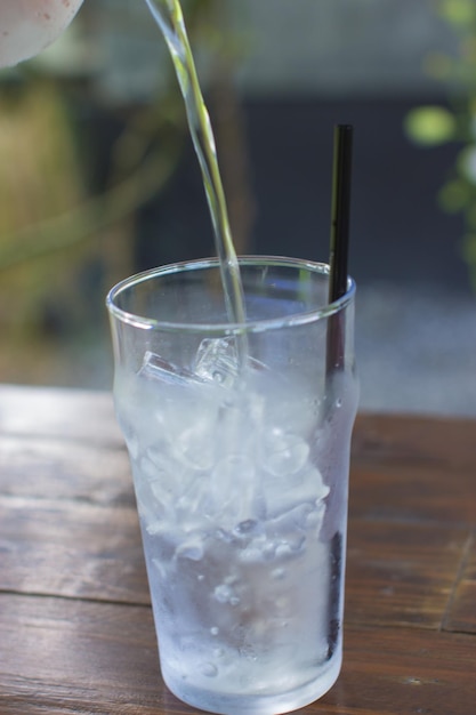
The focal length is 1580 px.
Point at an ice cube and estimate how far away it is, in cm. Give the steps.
Position in the image: (222, 361)
Endpoints: (195, 358), (267, 368)
Apparent span = √((267 − 195)² + (368 − 358)²) = 73 px
Physical span ≈ 2.6 cm
Distance = focal length × physical span / apparent span = 1580 × 2.6 / 73 = 56.3 cm
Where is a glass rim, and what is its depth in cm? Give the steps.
Position in the image: (227, 327)
Endpoints: (106, 302), (355, 290)
Apparent span = √((355 − 106)² + (302 − 290)²) = 249 px
Physical span ≈ 8.7 cm
Distance = focal length × physical span / apparent span = 1580 × 8.7 / 249 = 55.2 cm
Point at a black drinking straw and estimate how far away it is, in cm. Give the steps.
Position in the image: (339, 330)
Endpoints: (330, 655), (339, 125)
Apparent span = √((339 − 330)² + (655 − 125)²) = 530 px
Physical span ≈ 19.1 cm
Distance = focal length × physical span / apparent span = 1580 × 19.1 / 530 = 56.9 cm
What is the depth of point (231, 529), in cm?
56.6
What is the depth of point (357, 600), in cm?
66.3
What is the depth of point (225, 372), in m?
0.563
